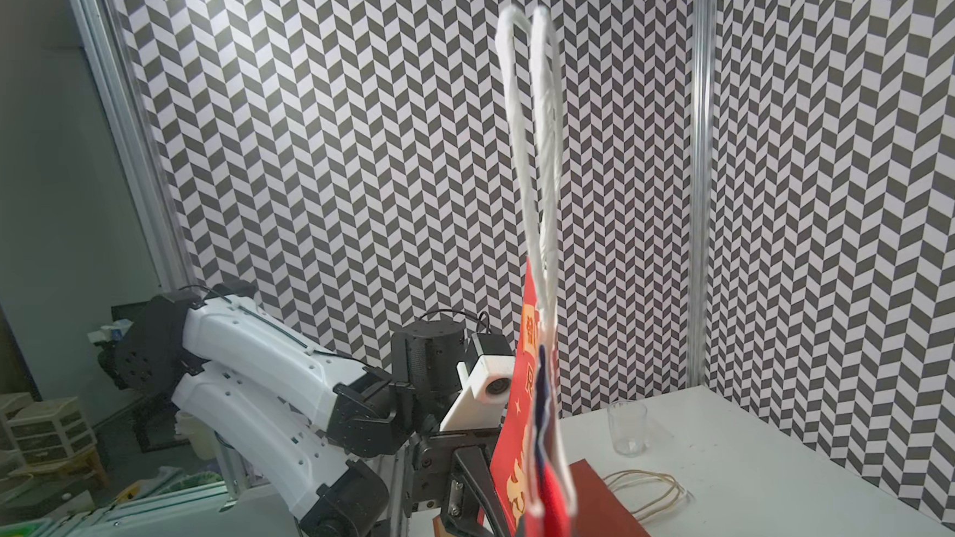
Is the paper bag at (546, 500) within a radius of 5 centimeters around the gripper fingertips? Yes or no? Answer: Yes
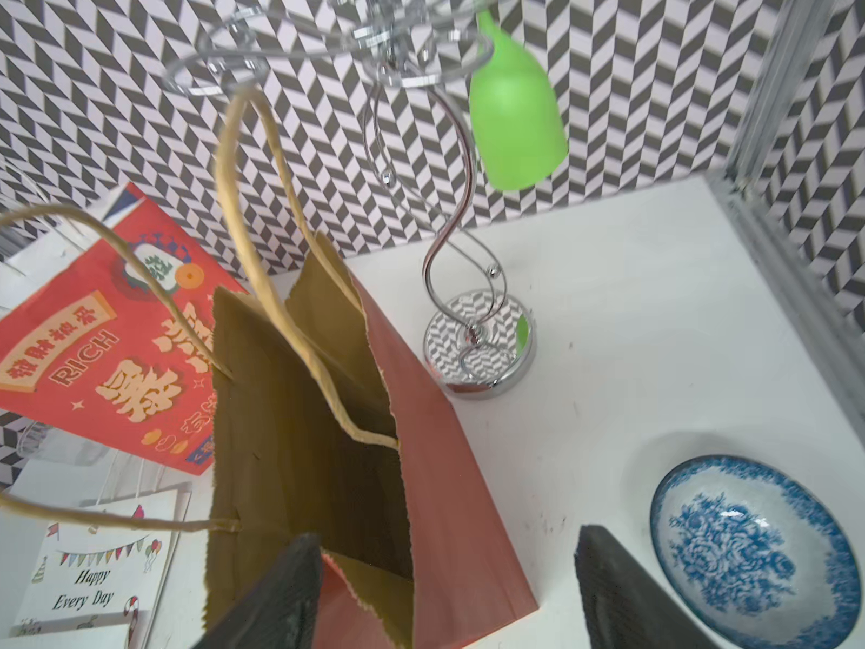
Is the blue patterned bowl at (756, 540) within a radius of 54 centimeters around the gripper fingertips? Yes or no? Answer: Yes
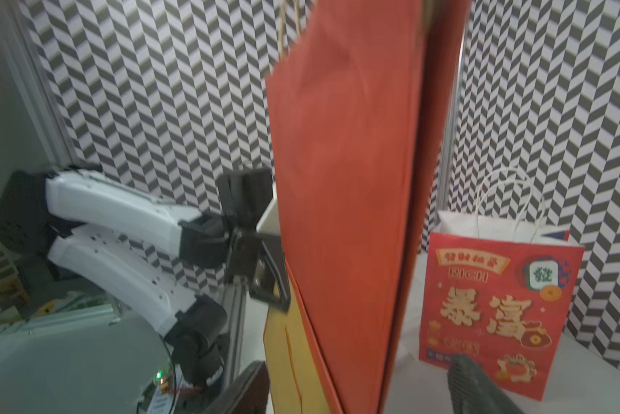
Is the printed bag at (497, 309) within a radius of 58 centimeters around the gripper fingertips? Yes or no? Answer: Yes
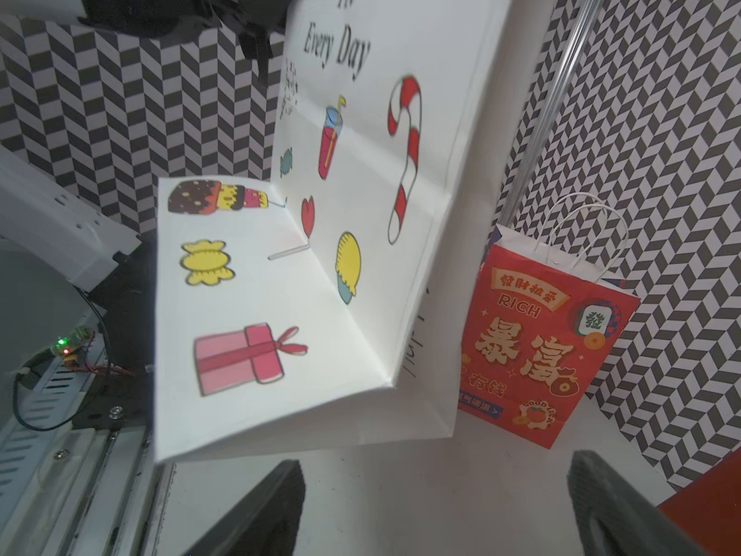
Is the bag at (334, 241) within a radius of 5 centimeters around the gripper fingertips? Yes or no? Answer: No
